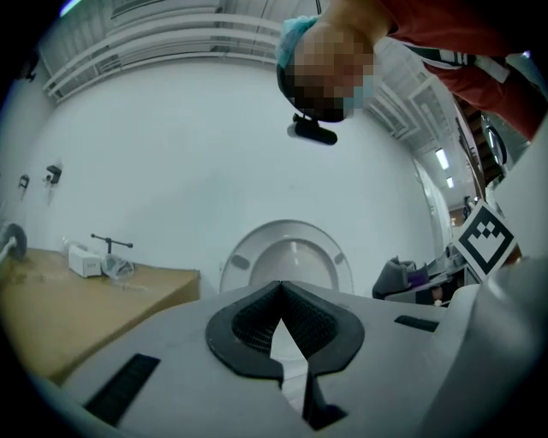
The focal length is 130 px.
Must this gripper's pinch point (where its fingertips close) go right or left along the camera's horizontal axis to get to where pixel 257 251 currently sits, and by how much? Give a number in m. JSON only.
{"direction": "left", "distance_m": 0.050}

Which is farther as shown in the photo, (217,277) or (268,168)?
(268,168)

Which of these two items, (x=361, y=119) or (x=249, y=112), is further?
(x=361, y=119)

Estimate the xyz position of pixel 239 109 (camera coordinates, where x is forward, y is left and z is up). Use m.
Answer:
(0.656, 0.230, 0.694)

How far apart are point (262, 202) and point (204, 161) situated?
329mm

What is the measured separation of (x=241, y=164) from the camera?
1.863 feet

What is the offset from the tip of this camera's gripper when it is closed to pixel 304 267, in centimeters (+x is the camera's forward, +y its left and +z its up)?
(20.7, -6.6, -7.1)

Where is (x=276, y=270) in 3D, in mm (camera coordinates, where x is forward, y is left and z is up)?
(295, -3, -123)

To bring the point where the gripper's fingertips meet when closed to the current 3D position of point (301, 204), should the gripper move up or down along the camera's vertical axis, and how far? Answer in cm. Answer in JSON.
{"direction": "up", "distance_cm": 12.4}

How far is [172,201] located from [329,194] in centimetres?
76.4

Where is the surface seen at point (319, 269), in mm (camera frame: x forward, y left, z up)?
(325, -119, -135)

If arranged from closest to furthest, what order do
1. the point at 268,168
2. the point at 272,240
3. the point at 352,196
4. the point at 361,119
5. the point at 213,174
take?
1. the point at 272,240
2. the point at 213,174
3. the point at 268,168
4. the point at 352,196
5. the point at 361,119

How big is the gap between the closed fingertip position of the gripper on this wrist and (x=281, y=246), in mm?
203

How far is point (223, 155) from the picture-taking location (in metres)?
0.551

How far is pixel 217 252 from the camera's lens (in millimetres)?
451

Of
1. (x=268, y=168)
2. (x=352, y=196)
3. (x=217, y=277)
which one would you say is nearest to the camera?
(x=217, y=277)

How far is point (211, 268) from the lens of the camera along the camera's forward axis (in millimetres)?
432

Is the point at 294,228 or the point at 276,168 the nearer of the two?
the point at 294,228

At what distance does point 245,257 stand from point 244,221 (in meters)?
0.256

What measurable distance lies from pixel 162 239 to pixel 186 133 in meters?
0.526

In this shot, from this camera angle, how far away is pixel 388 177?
1.041 m

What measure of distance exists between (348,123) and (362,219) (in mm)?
1062

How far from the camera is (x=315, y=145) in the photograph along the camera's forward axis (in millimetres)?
772

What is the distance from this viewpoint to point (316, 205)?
25.47 inches

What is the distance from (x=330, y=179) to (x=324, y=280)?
0.616 m

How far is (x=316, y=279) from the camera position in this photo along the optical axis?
31.4 centimetres

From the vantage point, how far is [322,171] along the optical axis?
2.374 feet
